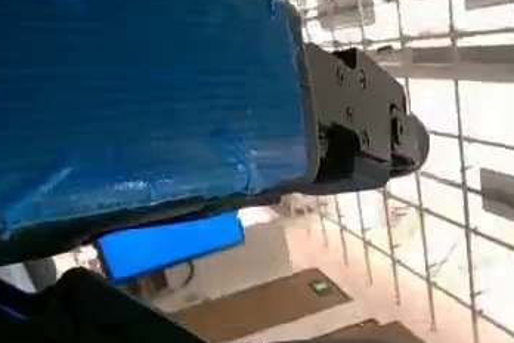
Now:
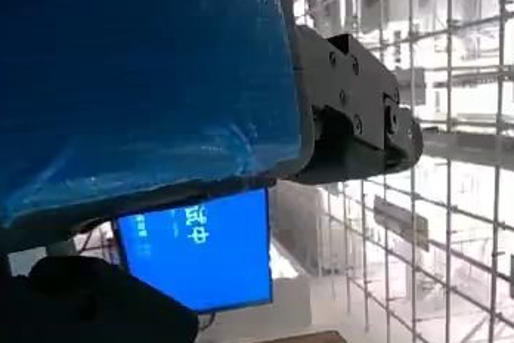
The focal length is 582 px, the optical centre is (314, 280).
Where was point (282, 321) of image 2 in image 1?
[262, 266]
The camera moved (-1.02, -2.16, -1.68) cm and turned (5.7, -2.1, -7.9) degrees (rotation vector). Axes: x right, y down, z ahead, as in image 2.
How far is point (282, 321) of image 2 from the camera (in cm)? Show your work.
In image 1: (262, 266)
Lens distortion: small
Corrected for the turn = (262, 266) rotated by (-5.7, 2.1, 7.9) degrees = (282, 318)
Shift in y = 318 − 321 = -3 px, too small to triangulate
Depth by eye ≈ 474.7 cm
